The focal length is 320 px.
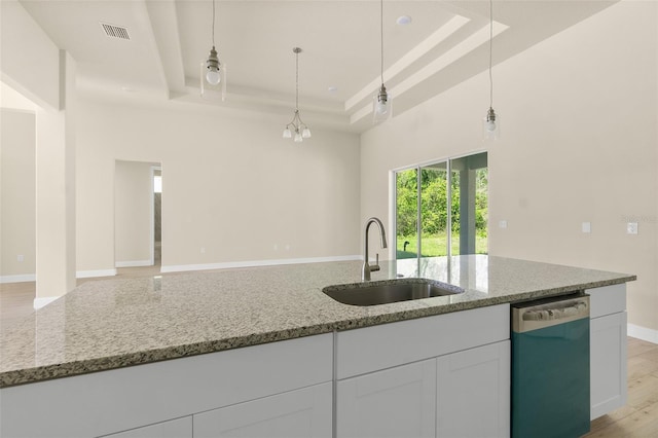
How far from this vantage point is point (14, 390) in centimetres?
69

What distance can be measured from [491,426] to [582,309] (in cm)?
70

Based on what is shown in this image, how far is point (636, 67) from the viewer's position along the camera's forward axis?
3.00 meters

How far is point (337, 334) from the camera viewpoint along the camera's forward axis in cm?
102

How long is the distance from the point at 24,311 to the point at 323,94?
5.50 meters

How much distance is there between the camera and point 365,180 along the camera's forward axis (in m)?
7.83

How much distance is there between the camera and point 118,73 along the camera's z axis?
4.44 meters

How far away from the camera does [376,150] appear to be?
24.1 feet

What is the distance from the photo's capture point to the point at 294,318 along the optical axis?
3.33ft

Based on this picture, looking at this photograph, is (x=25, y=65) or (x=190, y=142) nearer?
(x=25, y=65)

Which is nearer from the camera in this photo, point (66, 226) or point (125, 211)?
point (66, 226)

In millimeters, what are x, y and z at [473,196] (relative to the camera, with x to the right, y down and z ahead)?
(2225, -340, 4906)

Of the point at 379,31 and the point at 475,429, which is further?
the point at 379,31

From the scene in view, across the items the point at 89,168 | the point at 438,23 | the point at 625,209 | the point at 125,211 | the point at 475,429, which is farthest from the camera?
the point at 125,211

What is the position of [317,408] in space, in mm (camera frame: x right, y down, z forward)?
(-37, 588, 988)

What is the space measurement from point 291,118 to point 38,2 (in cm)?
421

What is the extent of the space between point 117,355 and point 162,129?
21.4ft

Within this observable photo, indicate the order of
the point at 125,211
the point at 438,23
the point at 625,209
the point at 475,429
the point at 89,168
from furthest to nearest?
1. the point at 125,211
2. the point at 89,168
3. the point at 438,23
4. the point at 625,209
5. the point at 475,429

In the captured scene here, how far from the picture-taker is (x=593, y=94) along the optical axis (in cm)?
333

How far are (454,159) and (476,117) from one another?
77 centimetres

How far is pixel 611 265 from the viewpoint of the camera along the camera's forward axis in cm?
317

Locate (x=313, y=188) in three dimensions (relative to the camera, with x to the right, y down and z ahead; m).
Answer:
(-0.38, -0.72, 7.52)

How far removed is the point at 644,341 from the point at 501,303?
2844 millimetres
